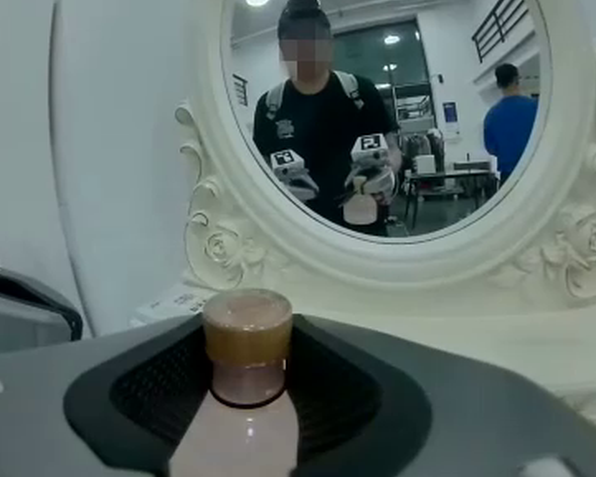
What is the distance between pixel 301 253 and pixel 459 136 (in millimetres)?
251

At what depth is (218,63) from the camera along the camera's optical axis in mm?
305

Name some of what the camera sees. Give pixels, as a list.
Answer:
- bottle [235,458]

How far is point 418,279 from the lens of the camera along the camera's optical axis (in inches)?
11.68

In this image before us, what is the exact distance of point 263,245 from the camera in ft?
1.192

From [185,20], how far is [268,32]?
0.486 ft

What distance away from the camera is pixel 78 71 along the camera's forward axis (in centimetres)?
44.4

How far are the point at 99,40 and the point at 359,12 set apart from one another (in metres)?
0.639

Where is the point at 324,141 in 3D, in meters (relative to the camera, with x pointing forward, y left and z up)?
(0.321, -0.038, 0.130)

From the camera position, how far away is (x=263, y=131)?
0.336m

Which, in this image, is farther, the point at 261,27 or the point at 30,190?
the point at 30,190

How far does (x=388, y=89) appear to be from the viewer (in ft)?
0.931

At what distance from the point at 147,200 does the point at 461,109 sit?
563 mm

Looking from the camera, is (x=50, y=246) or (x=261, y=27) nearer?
(x=261, y=27)

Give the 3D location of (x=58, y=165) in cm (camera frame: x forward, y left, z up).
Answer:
(58.7, 80.2, 21.9)

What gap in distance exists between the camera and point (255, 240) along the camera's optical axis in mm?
365

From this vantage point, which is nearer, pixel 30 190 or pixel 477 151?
pixel 477 151

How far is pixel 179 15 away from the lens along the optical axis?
30.8 centimetres
